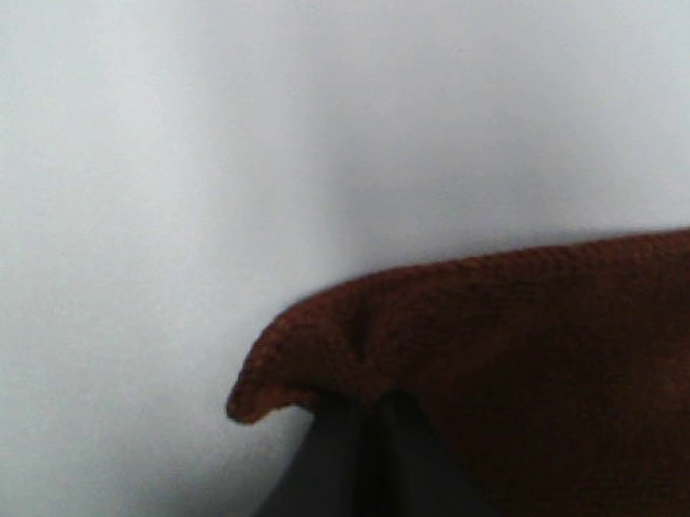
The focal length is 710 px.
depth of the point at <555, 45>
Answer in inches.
Somewhere near 5.2 inches.

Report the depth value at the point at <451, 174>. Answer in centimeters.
Around 13.1 centimeters.

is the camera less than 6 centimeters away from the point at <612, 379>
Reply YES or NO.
NO.

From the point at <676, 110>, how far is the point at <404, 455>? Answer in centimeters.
Around 8.3 centimeters.

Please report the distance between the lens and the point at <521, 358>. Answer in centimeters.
12.3 centimeters or so.

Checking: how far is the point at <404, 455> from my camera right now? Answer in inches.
I'd say 3.7 inches.

